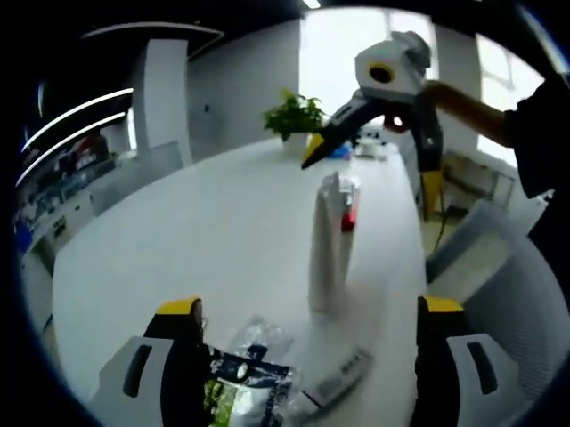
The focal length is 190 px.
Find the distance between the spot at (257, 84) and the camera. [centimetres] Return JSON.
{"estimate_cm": 205.2}
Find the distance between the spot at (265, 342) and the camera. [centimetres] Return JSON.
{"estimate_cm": 19.2}
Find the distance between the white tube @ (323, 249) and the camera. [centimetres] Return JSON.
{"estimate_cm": 14.3}
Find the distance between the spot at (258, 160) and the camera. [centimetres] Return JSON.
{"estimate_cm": 91.4}
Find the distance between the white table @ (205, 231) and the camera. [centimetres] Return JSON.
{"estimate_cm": 39.3}
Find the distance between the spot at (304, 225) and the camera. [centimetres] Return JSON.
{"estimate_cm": 41.5}
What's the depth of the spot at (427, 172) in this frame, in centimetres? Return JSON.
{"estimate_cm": 14.7}
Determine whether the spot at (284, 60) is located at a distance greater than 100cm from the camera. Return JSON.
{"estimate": true}
